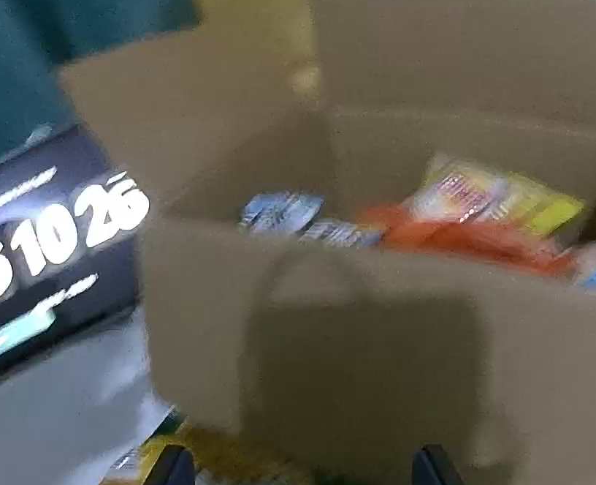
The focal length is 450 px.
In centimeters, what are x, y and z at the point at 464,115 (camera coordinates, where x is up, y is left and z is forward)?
(11.0, -13.6, 34.8)

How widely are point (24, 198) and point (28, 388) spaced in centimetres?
16.2

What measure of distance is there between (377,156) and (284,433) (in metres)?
0.273

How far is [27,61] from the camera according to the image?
334mm

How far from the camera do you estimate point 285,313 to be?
0.187 meters

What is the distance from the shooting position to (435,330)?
0.517 ft

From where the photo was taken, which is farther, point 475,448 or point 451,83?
point 451,83

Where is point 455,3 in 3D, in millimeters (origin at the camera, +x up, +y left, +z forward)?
(194, -119, 304)

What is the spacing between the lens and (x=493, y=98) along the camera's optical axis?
1.084 feet

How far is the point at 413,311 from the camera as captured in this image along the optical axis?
160 mm

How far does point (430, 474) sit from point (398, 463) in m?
0.091

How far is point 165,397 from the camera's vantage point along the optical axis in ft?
0.778

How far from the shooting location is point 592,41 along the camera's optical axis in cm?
26.5

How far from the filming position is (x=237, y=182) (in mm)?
298

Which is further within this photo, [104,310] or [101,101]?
[104,310]

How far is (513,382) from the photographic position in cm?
14.6

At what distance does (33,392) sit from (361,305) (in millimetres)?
284

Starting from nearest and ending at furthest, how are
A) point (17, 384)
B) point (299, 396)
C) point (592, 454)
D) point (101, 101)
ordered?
point (592, 454) < point (299, 396) < point (101, 101) < point (17, 384)

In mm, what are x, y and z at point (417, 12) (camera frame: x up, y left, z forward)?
(190, -93, 322)

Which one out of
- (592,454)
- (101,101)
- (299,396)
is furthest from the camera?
(101,101)

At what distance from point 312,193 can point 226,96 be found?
12.1cm

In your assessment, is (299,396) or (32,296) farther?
(32,296)

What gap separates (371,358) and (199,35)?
28.4cm
